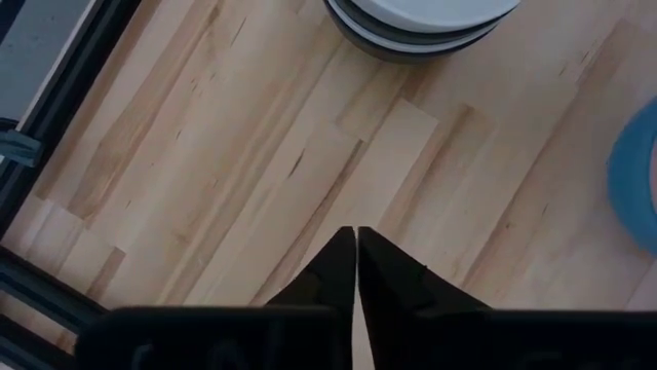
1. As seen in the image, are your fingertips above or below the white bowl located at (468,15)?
below
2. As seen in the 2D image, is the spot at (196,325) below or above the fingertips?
below
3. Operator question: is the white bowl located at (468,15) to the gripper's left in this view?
nope
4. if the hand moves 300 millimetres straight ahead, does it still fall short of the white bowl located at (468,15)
nope
